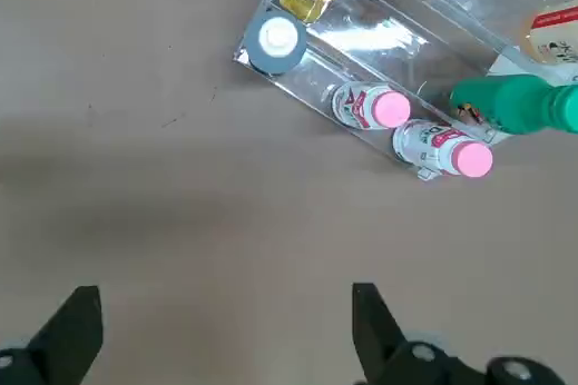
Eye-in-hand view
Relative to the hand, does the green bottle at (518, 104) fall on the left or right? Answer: In this image, the green bottle at (518, 104) sits on the gripper's right.
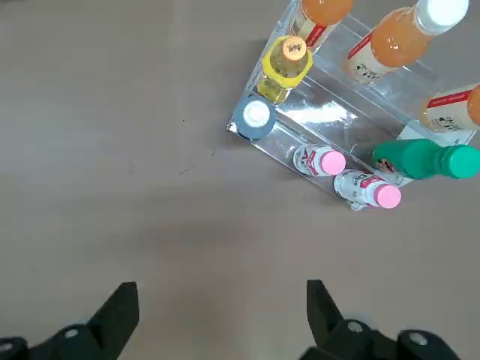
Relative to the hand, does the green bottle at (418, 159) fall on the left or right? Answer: In this image, the green bottle at (418, 159) sits on the gripper's right.
